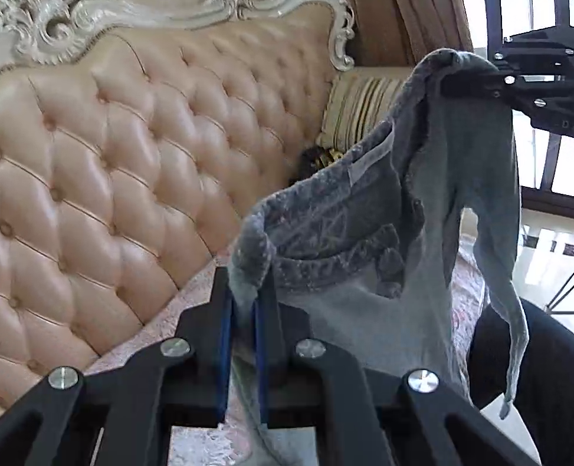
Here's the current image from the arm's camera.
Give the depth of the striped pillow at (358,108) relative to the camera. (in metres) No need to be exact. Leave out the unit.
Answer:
1.16
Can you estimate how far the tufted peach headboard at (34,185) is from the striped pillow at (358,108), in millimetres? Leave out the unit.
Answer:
994
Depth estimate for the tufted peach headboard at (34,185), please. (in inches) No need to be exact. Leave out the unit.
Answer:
24
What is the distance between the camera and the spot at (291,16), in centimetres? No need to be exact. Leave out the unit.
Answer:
120
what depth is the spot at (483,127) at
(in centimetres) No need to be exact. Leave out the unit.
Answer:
17
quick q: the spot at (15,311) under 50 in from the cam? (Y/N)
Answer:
Y.
